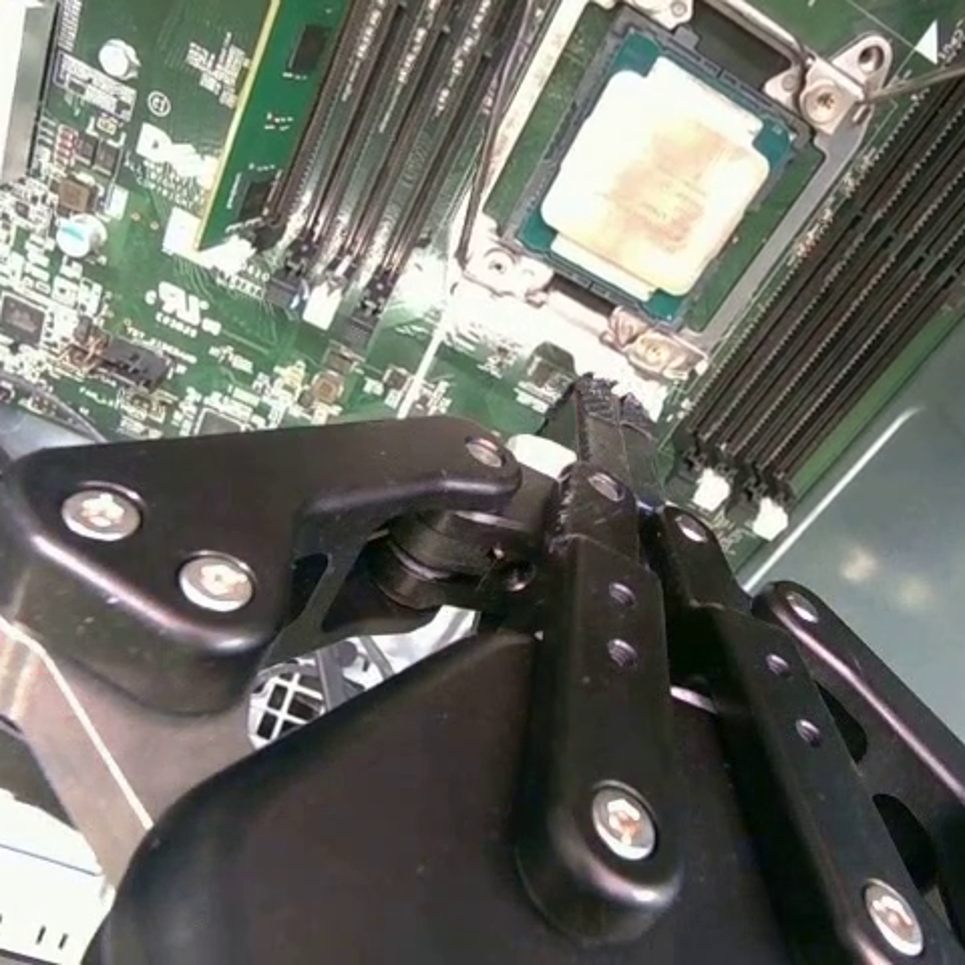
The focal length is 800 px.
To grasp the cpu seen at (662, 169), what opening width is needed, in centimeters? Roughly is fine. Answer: 4 centimeters
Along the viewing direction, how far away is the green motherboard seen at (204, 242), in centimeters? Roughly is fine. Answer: 17 centimeters
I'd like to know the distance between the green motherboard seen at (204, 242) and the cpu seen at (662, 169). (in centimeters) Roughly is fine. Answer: 10 centimeters
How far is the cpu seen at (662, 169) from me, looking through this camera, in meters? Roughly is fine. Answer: 0.18 meters
